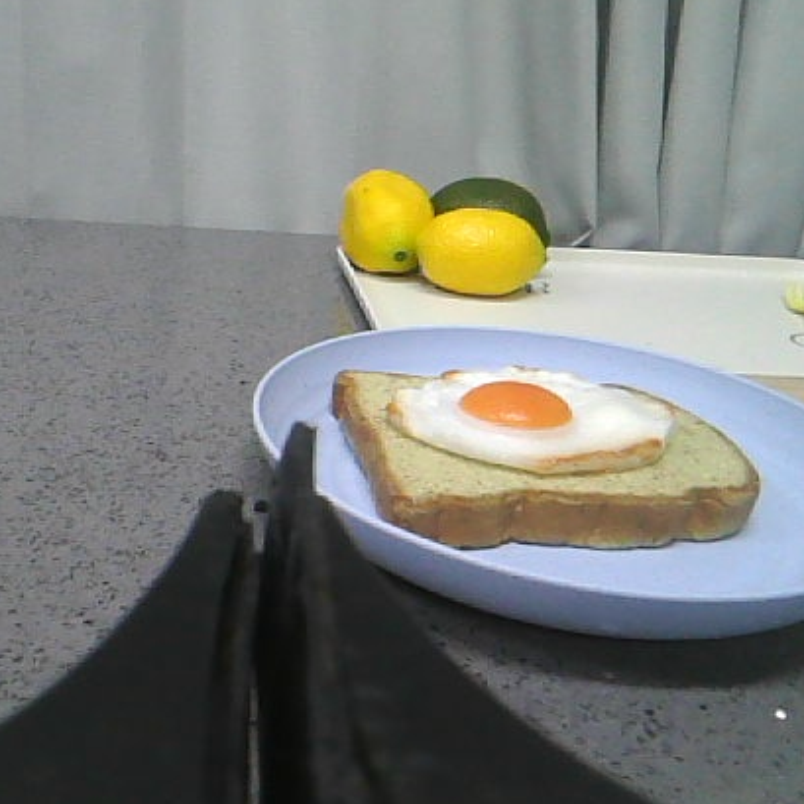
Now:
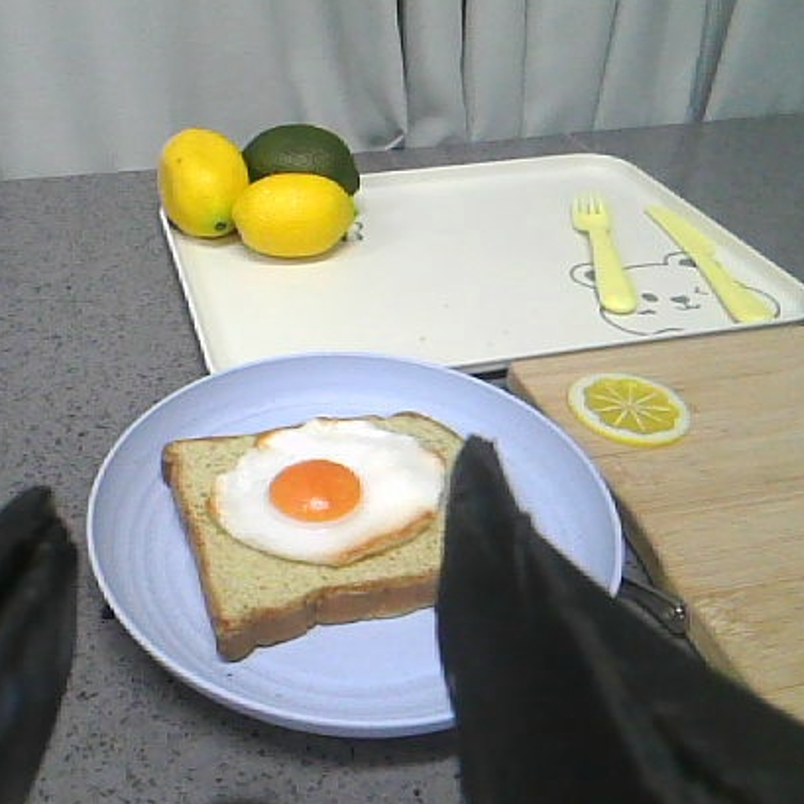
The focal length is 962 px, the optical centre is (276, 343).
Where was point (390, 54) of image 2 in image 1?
[584, 142]
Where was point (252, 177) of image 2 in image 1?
[439, 214]
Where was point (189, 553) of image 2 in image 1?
[360, 465]
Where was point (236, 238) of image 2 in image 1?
[416, 273]
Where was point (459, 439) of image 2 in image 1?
[682, 410]
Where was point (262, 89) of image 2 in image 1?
[449, 167]
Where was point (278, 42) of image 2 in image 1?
[470, 121]
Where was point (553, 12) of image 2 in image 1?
[759, 123]
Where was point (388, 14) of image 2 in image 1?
[586, 102]
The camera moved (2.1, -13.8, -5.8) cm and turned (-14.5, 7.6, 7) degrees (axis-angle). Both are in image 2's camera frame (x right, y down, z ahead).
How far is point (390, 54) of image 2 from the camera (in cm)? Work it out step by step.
In image 1: (584, 142)
Lens distortion: small
Without the rotation = (584, 142) rotated by (14.5, -7.6, -7) degrees = (427, -153)
Parallax in y = -153 − 54 = -207 px
Pixels from centre = -153 − 343 = -496 px
Depth = (focal length × move down − pixels from centre × move ahead) ÷ parallax = (962 × (-13.8) − (-496) × (-5.8)) ÷ (-207) = (-13275.6 − 2876.8) ÷ (-207) = -16152.4 ÷ (-207) = 78.0 cm
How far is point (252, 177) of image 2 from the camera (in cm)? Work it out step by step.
In image 1: (439, 214)
Lens distortion: small
Without the rotation = (439, 214) rotated by (14.5, -7.6, -7) degrees = (283, -57)
Parallax in y = -57 − 177 = -234 px
Pixels from centre = -57 − 343 = -400 px
Depth = (focal length × move down − pixels from centre × move ahead) ÷ parallax = (962 × (-13.8) − (-400) × (-5.8)) ÷ (-234) = (-13275.6 − 2320) ÷ (-234) = -15595.6 ÷ (-234) = 66.6 cm
